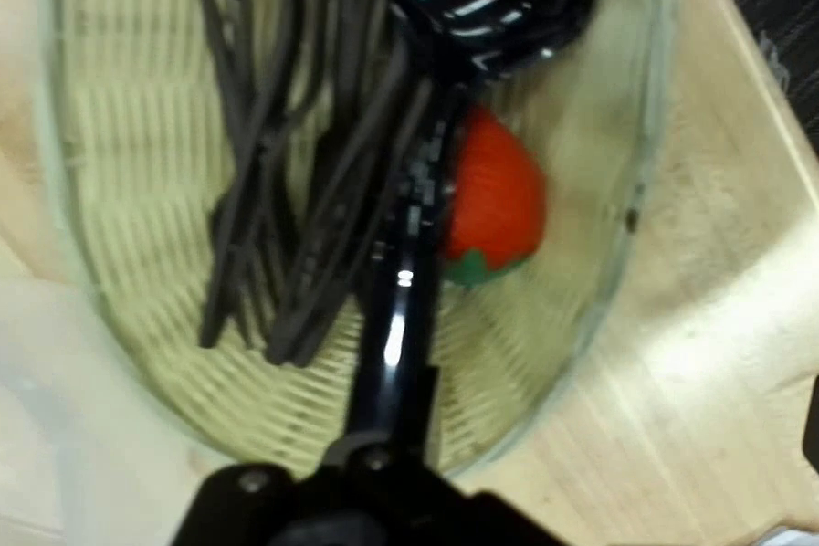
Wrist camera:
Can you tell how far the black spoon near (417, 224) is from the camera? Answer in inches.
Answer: 7.1 in
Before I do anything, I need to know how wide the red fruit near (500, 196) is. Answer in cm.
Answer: 2.8 cm
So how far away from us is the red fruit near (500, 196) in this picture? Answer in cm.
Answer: 18.4 cm
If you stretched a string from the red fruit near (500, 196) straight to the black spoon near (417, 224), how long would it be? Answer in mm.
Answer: 24 mm
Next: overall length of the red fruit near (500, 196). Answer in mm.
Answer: 42 mm
